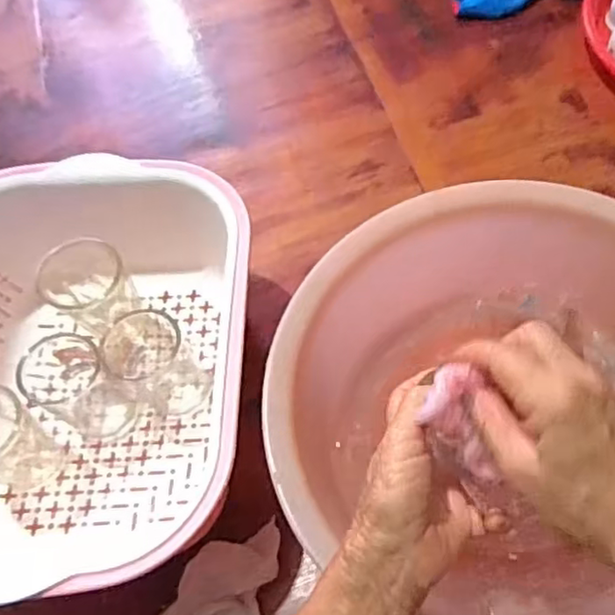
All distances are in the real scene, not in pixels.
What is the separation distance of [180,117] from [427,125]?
249 mm

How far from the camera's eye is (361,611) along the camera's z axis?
29.1 centimetres

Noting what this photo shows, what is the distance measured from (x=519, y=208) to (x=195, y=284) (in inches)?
11.20

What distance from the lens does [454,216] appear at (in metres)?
0.47

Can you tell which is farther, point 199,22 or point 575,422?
point 199,22

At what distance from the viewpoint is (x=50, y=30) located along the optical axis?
799 millimetres

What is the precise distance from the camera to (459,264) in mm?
500

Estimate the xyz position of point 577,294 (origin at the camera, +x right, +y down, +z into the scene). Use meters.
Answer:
(0.224, -0.011, 0.485)

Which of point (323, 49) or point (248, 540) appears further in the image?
point (323, 49)

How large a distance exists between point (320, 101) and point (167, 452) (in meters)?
0.39

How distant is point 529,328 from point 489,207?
0.604 feet

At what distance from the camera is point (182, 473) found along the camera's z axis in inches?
18.96

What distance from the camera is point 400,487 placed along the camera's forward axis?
0.30 metres

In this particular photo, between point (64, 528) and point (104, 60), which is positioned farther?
point (104, 60)

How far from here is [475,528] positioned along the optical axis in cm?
34.3

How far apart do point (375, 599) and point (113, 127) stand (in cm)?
54.7

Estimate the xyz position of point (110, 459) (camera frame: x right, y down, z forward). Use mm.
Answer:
(-144, 117, 496)

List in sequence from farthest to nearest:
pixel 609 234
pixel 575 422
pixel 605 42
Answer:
pixel 605 42
pixel 609 234
pixel 575 422

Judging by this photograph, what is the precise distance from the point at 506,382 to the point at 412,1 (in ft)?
1.98

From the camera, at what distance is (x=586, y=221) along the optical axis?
449mm

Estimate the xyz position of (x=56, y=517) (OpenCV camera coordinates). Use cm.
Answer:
(-17.6, 15.4, 47.9)

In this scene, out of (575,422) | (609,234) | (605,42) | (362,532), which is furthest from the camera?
(605,42)

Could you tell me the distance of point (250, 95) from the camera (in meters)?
0.68
